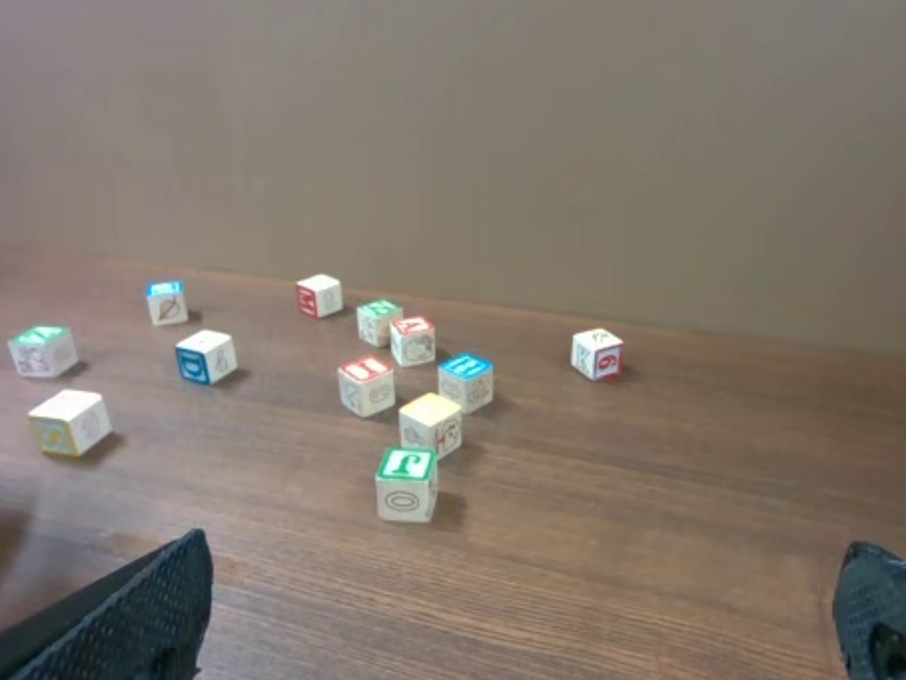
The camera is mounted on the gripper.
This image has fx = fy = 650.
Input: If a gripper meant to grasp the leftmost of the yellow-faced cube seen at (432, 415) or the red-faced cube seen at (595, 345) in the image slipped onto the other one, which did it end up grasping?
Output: the red-faced cube
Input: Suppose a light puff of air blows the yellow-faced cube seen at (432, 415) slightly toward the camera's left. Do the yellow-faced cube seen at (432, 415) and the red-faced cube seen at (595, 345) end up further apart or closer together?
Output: further apart
